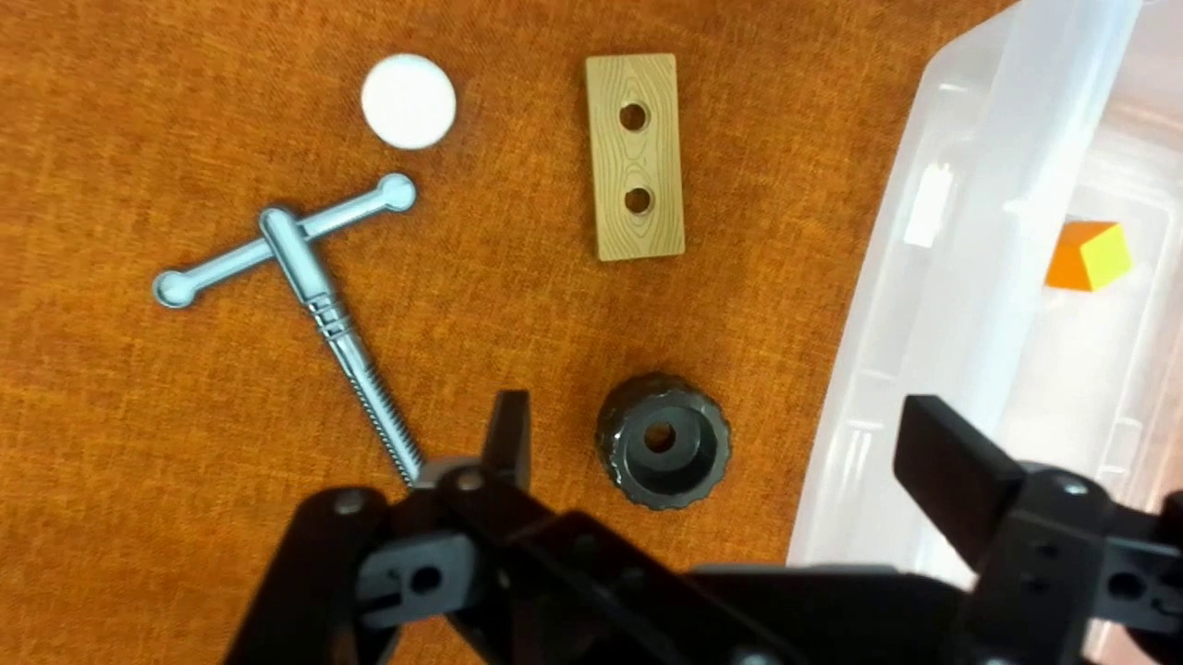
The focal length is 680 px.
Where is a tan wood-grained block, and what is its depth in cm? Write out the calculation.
Pixel: (636, 157)
Opposite edges: (630, 55), (640, 258)
Size in the image = √((640 - 630)² + (258 - 55)²) = 203 px
True size ≈ 8.4 cm
Depth = focal length × true size / size in the image = 680 × 8.4 / 203 = 28.1 cm
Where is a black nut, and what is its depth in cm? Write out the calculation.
Pixel: (688, 441)
Opposite edges: (663, 377), (663, 509)
Size in the image = 509 - 377 = 132 px
True size ≈ 5.9 cm
Depth = focal length × true size / size in the image = 680 × 5.9 / 132 = 30.4 cm
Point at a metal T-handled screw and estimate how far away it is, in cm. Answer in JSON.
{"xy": [337, 323], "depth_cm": 27.3}
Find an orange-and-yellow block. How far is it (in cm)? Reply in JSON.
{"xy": [1091, 257], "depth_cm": 31.1}
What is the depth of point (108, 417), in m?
0.275
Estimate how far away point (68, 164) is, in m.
0.263
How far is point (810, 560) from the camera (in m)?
0.354
